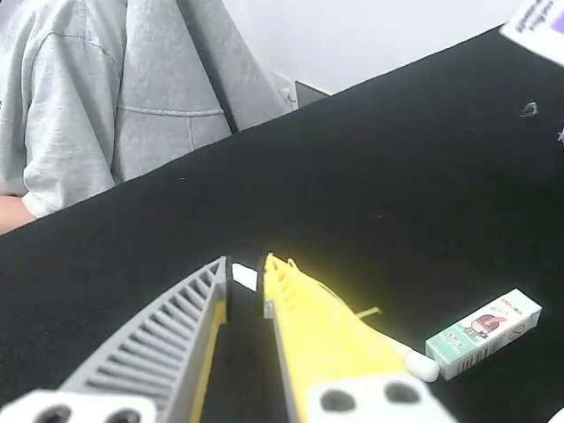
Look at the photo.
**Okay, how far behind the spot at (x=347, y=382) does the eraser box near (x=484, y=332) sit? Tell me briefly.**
By about 130 mm.

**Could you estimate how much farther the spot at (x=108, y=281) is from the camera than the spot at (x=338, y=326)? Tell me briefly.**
232 mm farther.

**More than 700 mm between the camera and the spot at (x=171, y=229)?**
nope

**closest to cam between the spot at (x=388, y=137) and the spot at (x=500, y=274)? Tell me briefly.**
Closer: the spot at (x=500, y=274)

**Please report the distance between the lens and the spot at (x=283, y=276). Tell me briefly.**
126 mm or so.

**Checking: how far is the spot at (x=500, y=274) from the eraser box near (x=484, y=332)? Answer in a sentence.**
It comes to 64 mm.

